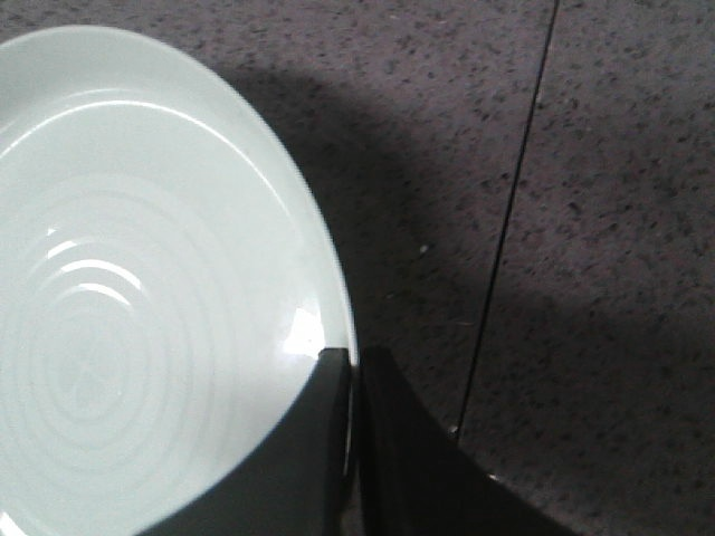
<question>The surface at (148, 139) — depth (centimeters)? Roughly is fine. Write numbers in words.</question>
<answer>fifteen centimetres</answer>
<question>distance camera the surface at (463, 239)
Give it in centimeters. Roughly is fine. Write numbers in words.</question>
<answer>nineteen centimetres</answer>
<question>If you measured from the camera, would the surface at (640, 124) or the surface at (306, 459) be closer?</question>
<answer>the surface at (306, 459)</answer>
